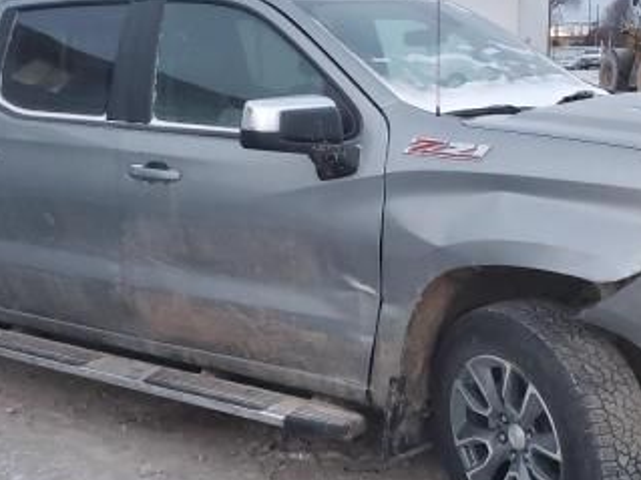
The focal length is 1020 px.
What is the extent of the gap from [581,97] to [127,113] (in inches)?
70.0

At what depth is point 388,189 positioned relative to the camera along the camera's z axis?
3321 mm

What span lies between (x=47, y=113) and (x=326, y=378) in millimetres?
1763

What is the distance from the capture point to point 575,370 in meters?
2.95

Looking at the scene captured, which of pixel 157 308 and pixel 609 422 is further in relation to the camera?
pixel 157 308

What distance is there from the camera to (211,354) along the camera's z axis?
12.9 feet

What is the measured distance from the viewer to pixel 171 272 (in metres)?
3.92

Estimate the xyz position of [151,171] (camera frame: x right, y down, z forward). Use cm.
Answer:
(-64, -26, 390)

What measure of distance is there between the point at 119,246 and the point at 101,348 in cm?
67

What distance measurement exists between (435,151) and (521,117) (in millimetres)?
343

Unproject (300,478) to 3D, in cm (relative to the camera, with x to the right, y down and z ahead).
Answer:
(-8, 91, 388)

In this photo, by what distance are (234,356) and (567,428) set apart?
1.39 metres

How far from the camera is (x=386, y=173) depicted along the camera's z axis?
10.9 ft

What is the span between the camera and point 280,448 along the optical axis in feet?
13.6

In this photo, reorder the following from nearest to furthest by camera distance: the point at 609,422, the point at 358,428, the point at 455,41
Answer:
the point at 609,422, the point at 358,428, the point at 455,41

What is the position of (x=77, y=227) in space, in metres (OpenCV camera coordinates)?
(-0.99, -0.05, 4.19)

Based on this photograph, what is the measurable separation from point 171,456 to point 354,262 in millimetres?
1278

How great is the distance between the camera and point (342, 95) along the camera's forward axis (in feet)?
11.5

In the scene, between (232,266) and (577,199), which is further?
(232,266)

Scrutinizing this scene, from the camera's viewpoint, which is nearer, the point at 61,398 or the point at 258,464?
the point at 258,464

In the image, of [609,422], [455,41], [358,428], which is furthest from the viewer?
[455,41]

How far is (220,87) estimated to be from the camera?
152 inches

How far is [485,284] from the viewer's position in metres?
3.32
